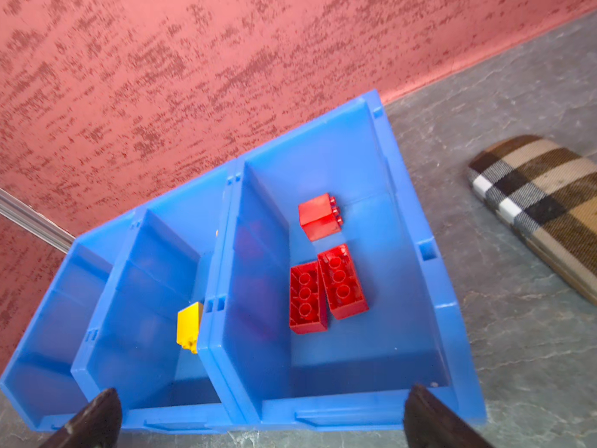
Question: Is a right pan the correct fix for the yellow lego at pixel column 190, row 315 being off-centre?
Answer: no

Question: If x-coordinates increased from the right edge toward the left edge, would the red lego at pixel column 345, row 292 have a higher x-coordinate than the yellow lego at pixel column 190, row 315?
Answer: no

